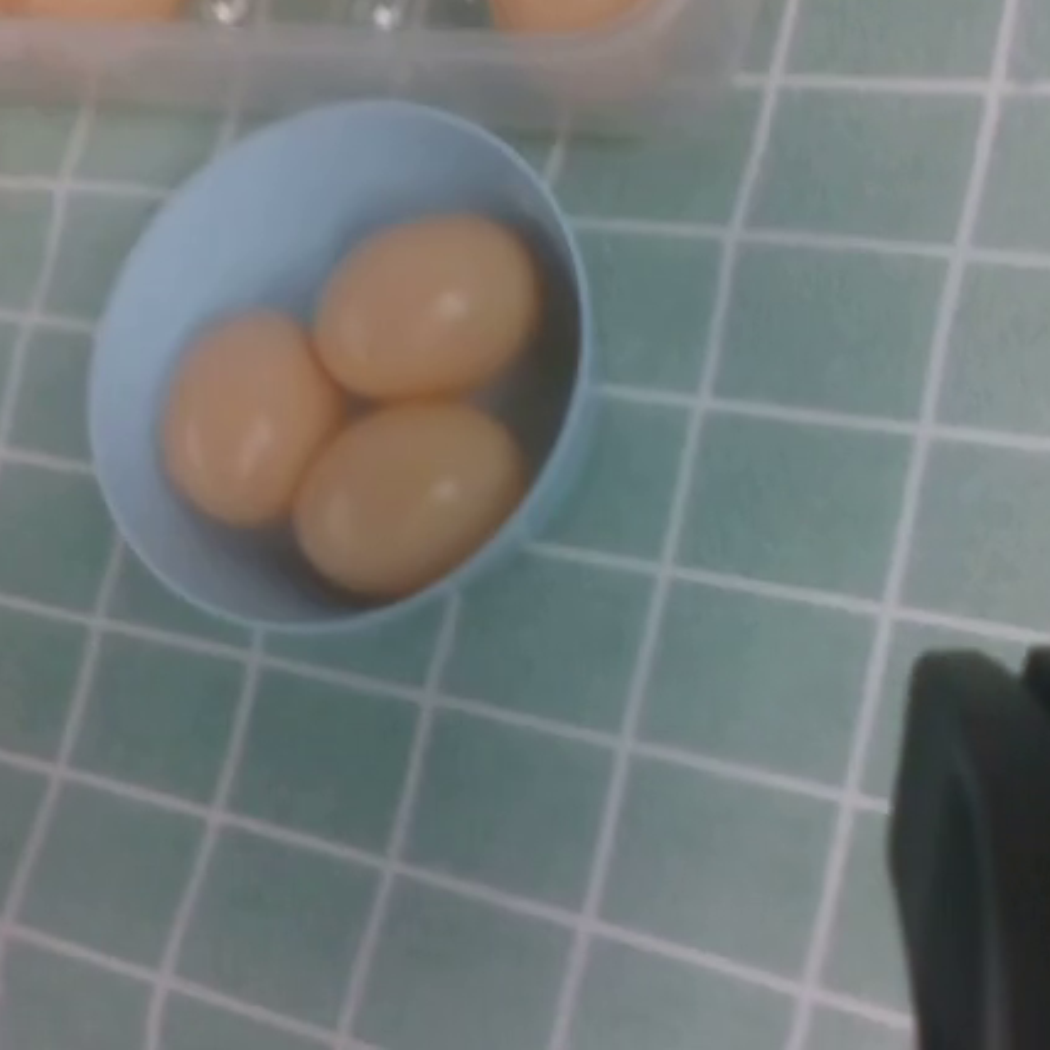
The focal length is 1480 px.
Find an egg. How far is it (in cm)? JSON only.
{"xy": [254, 404], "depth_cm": 33.3}
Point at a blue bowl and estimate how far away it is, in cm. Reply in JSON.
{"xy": [254, 232], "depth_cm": 35.5}
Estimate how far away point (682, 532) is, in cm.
32.8
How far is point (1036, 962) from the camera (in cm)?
7.0
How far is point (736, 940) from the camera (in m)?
0.307
